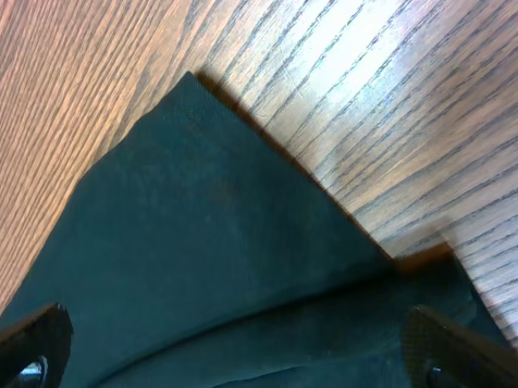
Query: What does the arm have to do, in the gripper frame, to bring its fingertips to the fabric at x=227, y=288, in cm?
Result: 0.5 to the left, then 6.0 down, then 8.8 forward
